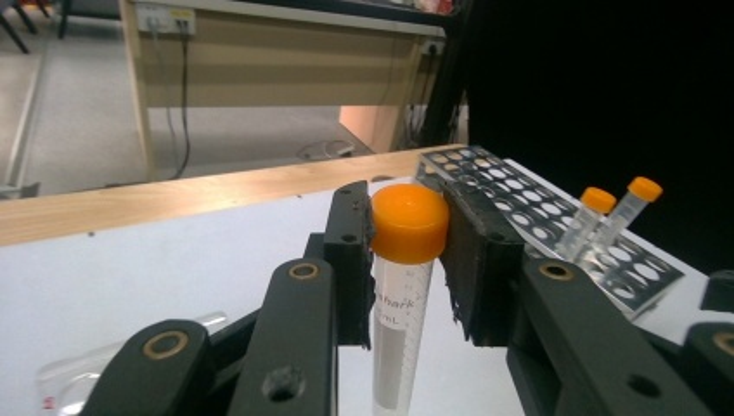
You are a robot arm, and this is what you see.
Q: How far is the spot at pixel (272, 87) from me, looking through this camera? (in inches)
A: 59.6 in
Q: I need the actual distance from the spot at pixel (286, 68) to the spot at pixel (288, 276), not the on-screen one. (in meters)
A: 1.563 m
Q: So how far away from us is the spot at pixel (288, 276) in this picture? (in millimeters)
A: 70 mm
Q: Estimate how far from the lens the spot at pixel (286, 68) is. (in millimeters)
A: 1494 mm
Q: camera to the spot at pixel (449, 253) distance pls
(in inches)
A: 3.8 in
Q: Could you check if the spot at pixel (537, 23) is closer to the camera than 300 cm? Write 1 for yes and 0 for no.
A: 1
